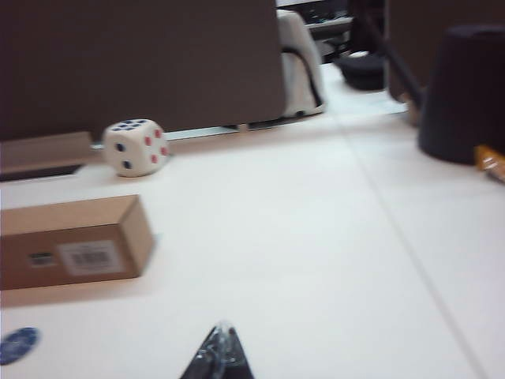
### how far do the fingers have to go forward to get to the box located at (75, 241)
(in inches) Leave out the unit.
8.5

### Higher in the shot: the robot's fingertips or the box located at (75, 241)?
the box located at (75, 241)

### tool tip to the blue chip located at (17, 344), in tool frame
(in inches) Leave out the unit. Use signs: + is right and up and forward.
(-8.1, -8.0, 5.2)

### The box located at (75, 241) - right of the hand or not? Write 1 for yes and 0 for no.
0

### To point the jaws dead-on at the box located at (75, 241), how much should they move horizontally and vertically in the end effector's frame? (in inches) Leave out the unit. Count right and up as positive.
(-7.0, -6.0)

